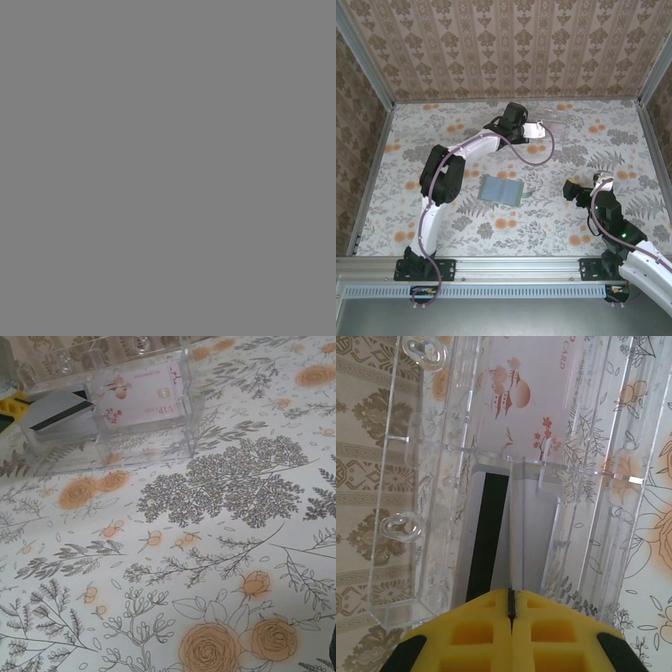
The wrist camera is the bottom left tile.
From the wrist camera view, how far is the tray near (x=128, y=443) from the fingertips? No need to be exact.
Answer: About 0.33 metres.
